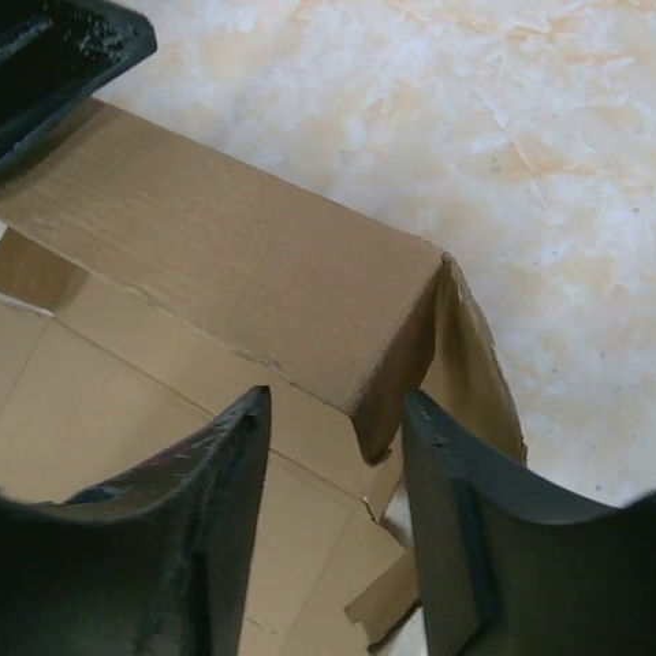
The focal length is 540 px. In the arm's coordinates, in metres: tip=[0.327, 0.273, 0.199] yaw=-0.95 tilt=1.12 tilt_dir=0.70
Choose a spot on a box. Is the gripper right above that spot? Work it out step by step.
Box: at (163, 279)
Spot straight below the gripper: (330, 405)
Offset right in the image ~ -0.048 m
Offset up in the image ~ 0.036 m
Image right, in the arm's axes = (cos(yaw), sin(yaw)) = (cos(-0.95), sin(-0.95)) = (0.582, -0.813)
Image up, in the arm's axes = (-sin(yaw), cos(yaw)) = (0.813, 0.582)
Move = offset right * image right + offset up * image up = -0.048 * (0.582, -0.813) + 0.036 * (0.813, 0.582) = (0.001, 0.060) m
New position = tip + move = (0.327, 0.273) + (0.001, 0.060) = (0.328, 0.333) m
Distance to move = sqrt(0.001**2 + 0.060**2) = 0.060 m
Lined up (within 0.02 m)? 0.060 >= 0.02, so no
